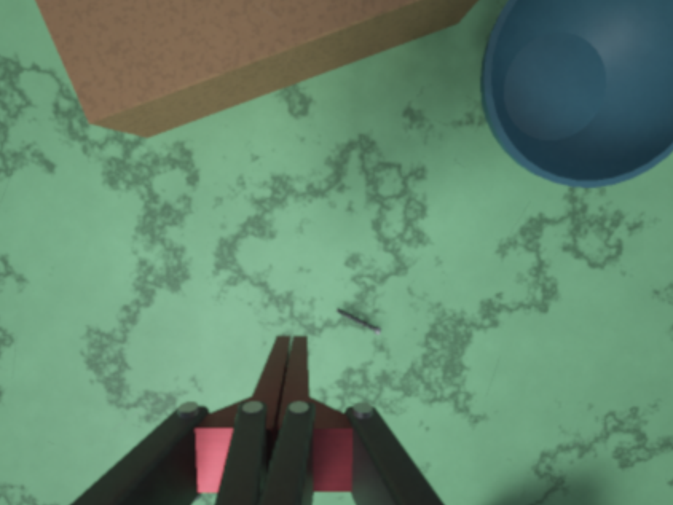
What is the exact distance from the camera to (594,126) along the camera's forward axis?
19.5cm

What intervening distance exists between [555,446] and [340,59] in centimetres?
25.1

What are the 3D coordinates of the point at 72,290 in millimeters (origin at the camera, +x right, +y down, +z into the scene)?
(-146, 21, 205)

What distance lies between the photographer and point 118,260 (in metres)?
0.20

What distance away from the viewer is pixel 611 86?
7.59 inches

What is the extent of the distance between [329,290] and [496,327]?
3.83 inches

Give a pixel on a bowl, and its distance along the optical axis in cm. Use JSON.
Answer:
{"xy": [600, 64], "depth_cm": 19.2}

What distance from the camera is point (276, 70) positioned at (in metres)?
0.16

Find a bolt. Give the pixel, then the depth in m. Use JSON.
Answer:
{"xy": [359, 321], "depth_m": 0.212}

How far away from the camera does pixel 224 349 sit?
0.706ft

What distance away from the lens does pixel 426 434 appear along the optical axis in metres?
0.23

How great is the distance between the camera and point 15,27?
0.587 ft

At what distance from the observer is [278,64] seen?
152 mm

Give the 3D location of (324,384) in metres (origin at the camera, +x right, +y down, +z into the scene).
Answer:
(-0.008, 0.077, 0.222)
